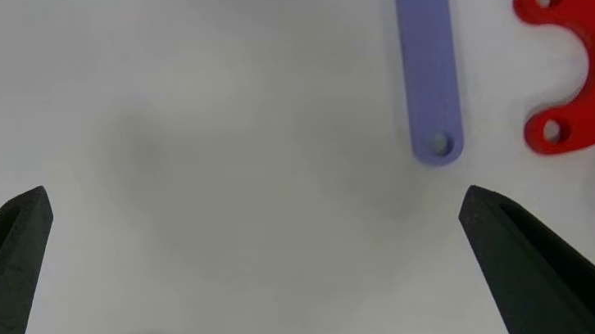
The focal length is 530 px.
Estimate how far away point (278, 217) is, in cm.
21.6
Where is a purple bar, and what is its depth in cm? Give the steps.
Position in the image: (426, 49)
Edges: (401, 53), (454, 47)
Apparent size = √((454 - 401)² + (53 - 47)²) = 53 px
Actual size ≈ 2.0 cm
Distance from the camera = focal length · actual size / apparent size = 530 · 2.0 / 53 = 20.0 cm
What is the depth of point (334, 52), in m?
0.21
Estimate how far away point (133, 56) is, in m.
0.22
